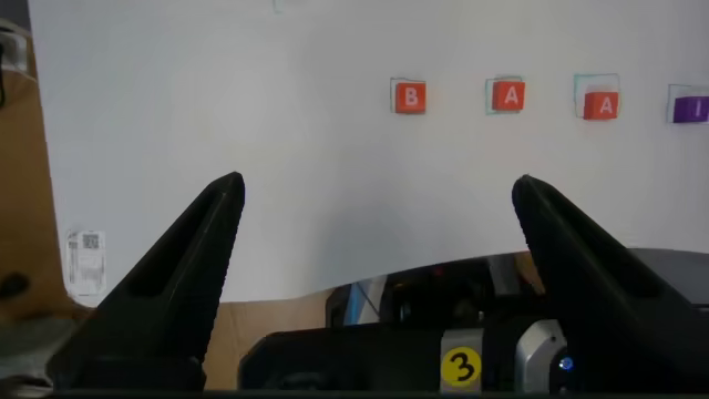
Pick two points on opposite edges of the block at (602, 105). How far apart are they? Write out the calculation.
Real size ≈ 3.5 cm
Edges: (584, 105), (617, 105)
Size in pixels = 617 - 584 = 33 px
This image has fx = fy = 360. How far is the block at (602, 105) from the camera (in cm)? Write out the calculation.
Depth = focal length * real size / size in pixels = 360 * 3.5 / 33 = 38.2 cm
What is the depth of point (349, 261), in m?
0.414
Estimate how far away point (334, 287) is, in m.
0.418
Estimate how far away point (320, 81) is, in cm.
38.2
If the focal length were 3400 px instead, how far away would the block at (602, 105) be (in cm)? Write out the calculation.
Depth = focal length * real size / size in pixels = 3400 * 3.5 / 33 = 360.6 cm
